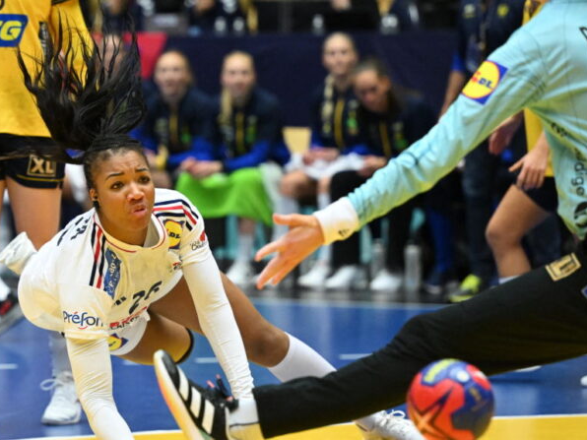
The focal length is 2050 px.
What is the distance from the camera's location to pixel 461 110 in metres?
5.75

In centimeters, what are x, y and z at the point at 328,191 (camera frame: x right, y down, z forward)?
(28, -23, 1617)

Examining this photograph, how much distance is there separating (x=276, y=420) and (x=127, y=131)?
1791mm

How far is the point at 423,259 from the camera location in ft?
54.5

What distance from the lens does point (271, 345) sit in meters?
7.48

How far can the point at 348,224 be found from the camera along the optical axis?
5.68 metres

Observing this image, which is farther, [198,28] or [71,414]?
[198,28]

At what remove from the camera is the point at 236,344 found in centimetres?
703

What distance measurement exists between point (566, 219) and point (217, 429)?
1.21m

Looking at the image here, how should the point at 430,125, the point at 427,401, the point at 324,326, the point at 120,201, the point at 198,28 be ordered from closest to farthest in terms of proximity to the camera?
the point at 427,401 → the point at 120,201 → the point at 324,326 → the point at 430,125 → the point at 198,28

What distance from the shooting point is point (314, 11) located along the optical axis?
19.3m

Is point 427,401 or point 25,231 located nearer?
point 427,401

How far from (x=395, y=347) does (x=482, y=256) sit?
29.3 feet

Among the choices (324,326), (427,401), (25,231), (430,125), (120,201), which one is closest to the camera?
(427,401)

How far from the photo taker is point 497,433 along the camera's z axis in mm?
8045

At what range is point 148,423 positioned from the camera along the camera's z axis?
8448mm

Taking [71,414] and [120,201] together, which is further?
[71,414]

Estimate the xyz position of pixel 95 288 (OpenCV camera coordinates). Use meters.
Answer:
(-0.65, 0.23, 6.75)

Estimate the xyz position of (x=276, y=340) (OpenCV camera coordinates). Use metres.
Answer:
(-0.06, 0.44, 7.46)

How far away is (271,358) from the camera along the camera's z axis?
24.7ft

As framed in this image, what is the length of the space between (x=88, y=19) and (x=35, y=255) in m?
2.09

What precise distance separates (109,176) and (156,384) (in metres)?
3.39

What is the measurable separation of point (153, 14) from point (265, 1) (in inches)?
54.1
